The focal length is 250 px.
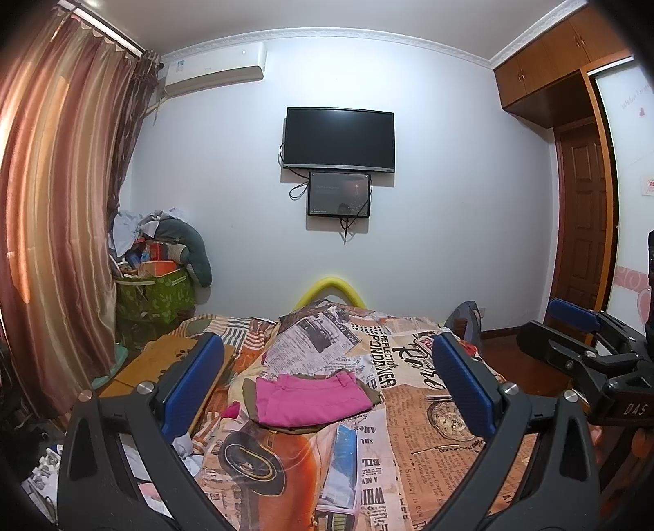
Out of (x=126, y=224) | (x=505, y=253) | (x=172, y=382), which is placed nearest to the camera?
(x=172, y=382)

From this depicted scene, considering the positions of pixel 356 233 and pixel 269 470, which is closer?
pixel 269 470

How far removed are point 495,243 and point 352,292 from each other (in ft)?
4.080

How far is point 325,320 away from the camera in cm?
90.9

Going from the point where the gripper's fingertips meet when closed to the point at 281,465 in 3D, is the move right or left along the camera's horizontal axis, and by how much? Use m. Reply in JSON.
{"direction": "left", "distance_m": 0.086}

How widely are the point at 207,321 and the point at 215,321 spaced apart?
37 mm

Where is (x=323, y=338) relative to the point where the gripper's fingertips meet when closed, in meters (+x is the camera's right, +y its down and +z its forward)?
(-0.016, 0.221, 0.704)

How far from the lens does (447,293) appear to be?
1767mm

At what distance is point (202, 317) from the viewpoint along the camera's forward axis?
3.635 feet

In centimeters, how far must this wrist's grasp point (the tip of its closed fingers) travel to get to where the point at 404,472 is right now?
33.8

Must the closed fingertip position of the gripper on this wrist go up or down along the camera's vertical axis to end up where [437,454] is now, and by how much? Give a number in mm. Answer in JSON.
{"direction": "down", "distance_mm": 289}

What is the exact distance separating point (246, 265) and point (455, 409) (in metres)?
1.552

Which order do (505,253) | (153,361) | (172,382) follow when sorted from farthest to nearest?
(505,253)
(153,361)
(172,382)

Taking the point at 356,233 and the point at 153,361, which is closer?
the point at 153,361

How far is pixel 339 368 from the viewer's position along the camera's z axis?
2.394 ft

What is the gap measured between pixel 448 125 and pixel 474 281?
1241 millimetres

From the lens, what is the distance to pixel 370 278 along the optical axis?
1.733m

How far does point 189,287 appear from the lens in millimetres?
1604

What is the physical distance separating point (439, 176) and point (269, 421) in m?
1.779

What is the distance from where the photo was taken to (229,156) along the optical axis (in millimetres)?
1567

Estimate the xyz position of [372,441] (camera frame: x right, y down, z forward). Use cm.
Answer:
(7.9, 32.0, 36.2)

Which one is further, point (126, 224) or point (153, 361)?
point (126, 224)

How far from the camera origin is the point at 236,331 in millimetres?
1052

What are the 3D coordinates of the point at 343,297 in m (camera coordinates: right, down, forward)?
(0.106, 0.240, 1.729)

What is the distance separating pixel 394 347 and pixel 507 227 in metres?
1.652

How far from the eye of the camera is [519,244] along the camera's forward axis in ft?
5.617

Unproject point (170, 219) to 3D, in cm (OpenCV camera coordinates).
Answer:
(-107.0, -30.1, 144.5)
